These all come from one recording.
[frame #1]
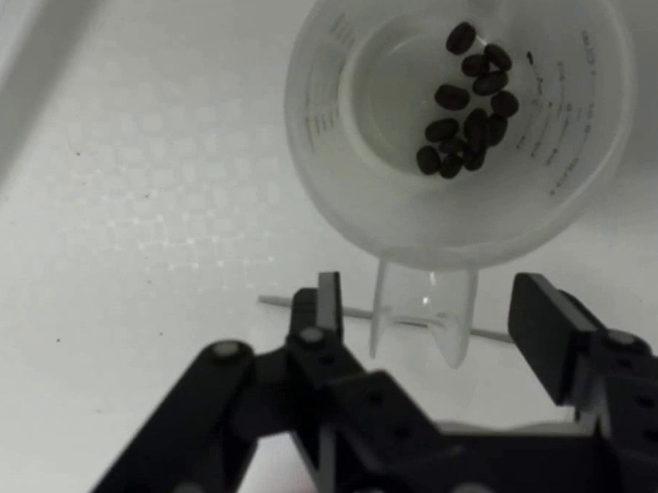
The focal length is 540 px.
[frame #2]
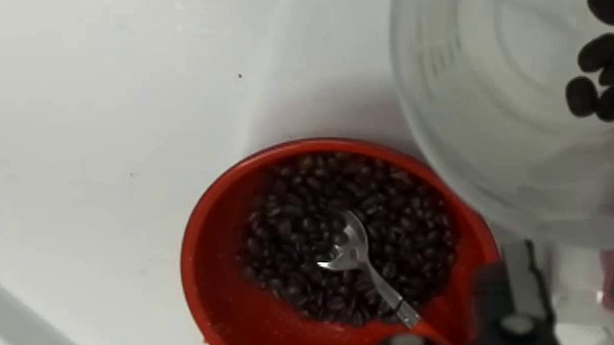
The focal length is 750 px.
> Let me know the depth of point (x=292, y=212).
The camera is 41.3 centimeters from point (x=292, y=212).
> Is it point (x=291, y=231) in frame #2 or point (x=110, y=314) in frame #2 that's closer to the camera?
The closer one is point (x=291, y=231) in frame #2.
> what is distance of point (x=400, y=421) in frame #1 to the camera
About 9.1 centimeters from the camera.
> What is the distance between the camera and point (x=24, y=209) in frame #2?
Roughly 47.3 centimeters.
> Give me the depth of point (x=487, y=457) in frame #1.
9.1 centimeters or so.
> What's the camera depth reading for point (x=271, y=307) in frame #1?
24.6 centimeters, roughly.
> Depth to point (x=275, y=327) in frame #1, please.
24.8 centimeters or so.
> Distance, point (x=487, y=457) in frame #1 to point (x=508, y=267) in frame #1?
About 14.6 centimeters apart.
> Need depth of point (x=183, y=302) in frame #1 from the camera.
Depth: 25.1 centimeters.
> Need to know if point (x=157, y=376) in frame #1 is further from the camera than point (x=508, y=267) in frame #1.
yes
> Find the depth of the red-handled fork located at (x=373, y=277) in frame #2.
Around 41.6 centimeters.
